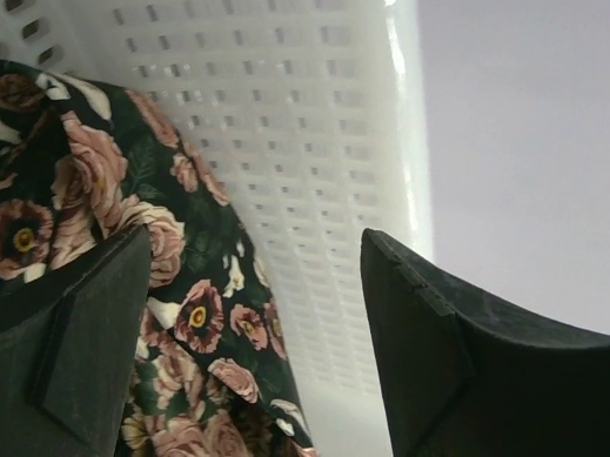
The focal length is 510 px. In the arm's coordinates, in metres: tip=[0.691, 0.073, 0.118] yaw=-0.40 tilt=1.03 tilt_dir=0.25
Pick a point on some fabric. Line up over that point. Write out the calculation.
Fabric: pixel (28, 160)
Where the gripper would land: (176, 213)
Gap right in the picture ≈ -0.036 m
Gap up in the picture ≈ 0.023 m
Picture right, in the arm's axes = (cos(yaw), sin(yaw)) = (cos(-0.40), sin(-0.40)) = (0.921, -0.389)
Picture up, in the arm's axes = (-sin(yaw), cos(yaw)) = (0.389, 0.921)
Move = gap right * picture right + gap up * picture up = -0.036 * (0.921, -0.389) + 0.023 * (0.389, 0.921) = (-0.024, 0.035) m
New position = tip + move = (0.691, 0.073) + (-0.024, 0.035) = (0.667, 0.108) m
Length of the move = sqrt((-0.024)^2 + 0.035^2) = 0.042 m
Lined up to begin with (within 0.02 m)? 0.042 >= 0.02, so no
